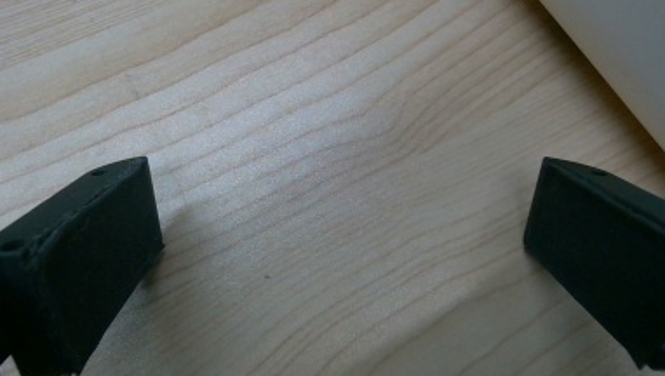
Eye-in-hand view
[request] Measure how far the spot at pixel (255, 54) and the spot at pixel (476, 307) are from each other.
[A] 9.5 cm
[B] 2.6 cm
[C] 5.0 cm
[D] 1.4 cm
[reply] A
[request] Find the distance between the spot at pixel (632, 56) and the camera.
[A] 10.0 cm
[B] 16.2 cm
[reply] A
[request] Report the depth value at the spot at pixel (425, 11).
[A] 20.0 cm
[B] 12.7 cm
[C] 8.0 cm
[reply] B
[request] What's the distance from my viewpoint to the spot at pixel (298, 249)?
[A] 2.0 cm
[B] 0.9 cm
[C] 4.4 cm
[D] 9.5 cm
[reply] D
[request] I'd like the distance from the camera to the spot at pixel (476, 307).
[A] 5.0 cm
[B] 2.7 cm
[C] 9.2 cm
[D] 1.5 cm
[reply] C
[request] Find the distance between the spot at pixel (255, 54) and the camera.
[A] 7.1 cm
[B] 11.7 cm
[reply] B
